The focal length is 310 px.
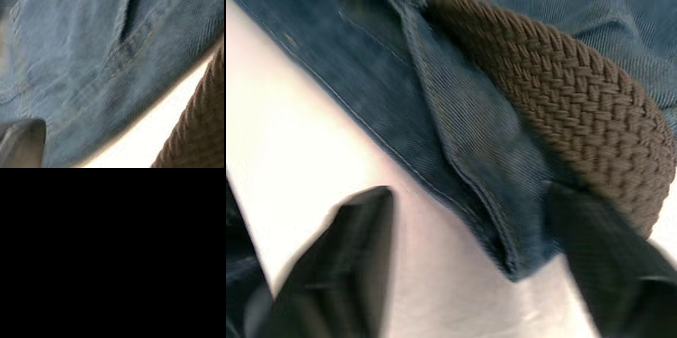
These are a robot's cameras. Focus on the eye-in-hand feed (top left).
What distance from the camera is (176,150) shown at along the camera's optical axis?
83 millimetres

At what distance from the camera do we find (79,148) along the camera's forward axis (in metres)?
0.168

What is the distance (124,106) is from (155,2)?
0.155 ft

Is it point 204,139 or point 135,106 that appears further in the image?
point 135,106

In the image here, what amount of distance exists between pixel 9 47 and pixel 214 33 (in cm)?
21.5

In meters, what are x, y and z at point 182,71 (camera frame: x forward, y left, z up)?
(0.121, -0.027, 0.005)

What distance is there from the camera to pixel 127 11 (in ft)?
0.492

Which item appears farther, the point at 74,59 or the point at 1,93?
the point at 1,93

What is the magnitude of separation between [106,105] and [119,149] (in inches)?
0.91

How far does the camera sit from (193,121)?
0.080 meters

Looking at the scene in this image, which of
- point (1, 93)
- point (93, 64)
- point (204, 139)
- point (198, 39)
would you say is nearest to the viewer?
point (204, 139)

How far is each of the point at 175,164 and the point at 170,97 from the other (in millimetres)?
45

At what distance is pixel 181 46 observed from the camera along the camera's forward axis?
0.121m

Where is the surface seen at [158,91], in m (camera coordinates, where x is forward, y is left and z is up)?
(0.129, -0.019, -0.003)

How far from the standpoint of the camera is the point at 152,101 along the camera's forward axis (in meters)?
0.131

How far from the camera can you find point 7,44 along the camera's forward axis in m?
0.290

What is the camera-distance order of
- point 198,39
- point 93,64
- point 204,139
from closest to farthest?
point 204,139 → point 198,39 → point 93,64

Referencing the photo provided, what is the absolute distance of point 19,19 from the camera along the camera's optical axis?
0.272 meters

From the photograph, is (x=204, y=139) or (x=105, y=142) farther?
(x=105, y=142)

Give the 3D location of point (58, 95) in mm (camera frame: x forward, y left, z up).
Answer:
(192, 33, -7)

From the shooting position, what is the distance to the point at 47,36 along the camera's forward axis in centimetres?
22.2

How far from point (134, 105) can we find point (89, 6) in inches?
2.76
